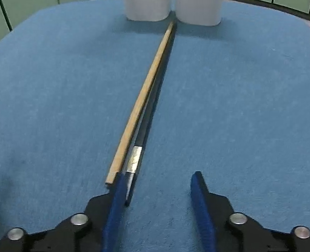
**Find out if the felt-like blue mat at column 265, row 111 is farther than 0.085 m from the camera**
Yes.

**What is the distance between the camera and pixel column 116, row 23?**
~0.294 m.

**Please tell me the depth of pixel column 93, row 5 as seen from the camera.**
~0.365 m.

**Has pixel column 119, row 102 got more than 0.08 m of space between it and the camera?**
Yes.

